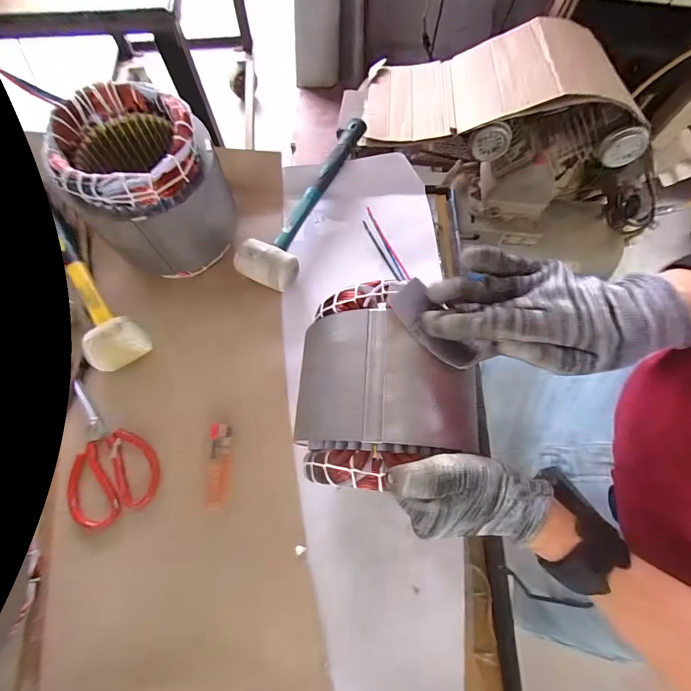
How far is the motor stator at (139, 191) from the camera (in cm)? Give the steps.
Edge pixels: (141, 82), (143, 270)
Actual span ≈ 21.0 cm
Span in pixels = √((143 - 141)² + (270 - 82)²) = 188 px
Focal length ≈ 350 px
Distance = focal length · actual span / span in pixels = 350 · 21.0 / 188 = 39.1 cm
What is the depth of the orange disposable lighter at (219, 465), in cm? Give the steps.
Edge pixels: (222, 422), (216, 509)
Actual span ≈ 9.2 cm
Span in pixels = √((222 - 216)² + (509 - 422)²) = 87 px
Distance = focal length · actual span / span in pixels = 350 · 9.2 / 87 = 37.0 cm
